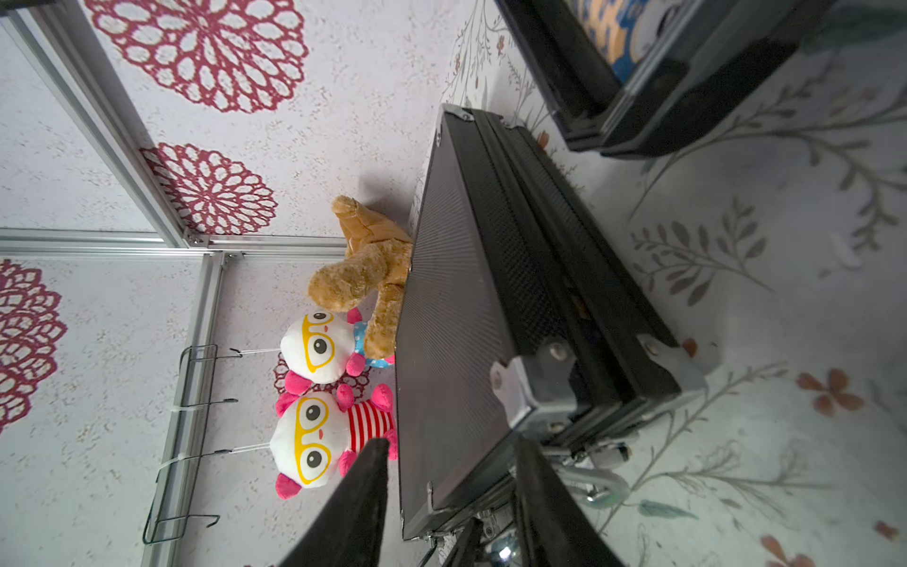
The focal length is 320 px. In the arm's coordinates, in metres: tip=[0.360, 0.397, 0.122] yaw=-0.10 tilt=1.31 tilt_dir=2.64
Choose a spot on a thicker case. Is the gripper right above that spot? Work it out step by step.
Thicker case: pixel (638, 98)
Going straight down, the gripper lands at: (577, 436)
Offset right in the picture ≈ 0.011 m
Offset up in the picture ≈ 0.100 m
Picture right, in the arm's axes = (cos(yaw), sin(yaw)) = (cos(-0.10), sin(-0.10)) = (0.995, -0.100)
Picture up, in the arm's axes = (-sin(yaw), cos(yaw)) = (0.100, 0.995)
Move = offset right · picture right + offset up · picture up = 0.011 · (0.995, -0.100) + 0.100 · (0.100, 0.995) = (0.021, 0.098) m
Goal = tip + move = (0.360, 0.397) + (0.021, 0.098) = (0.381, 0.495) m
Distance to move = √(0.021² + 0.098²) = 0.100 m
Lined up (within 0.02 m)? 0.100 ≥ 0.02, so no
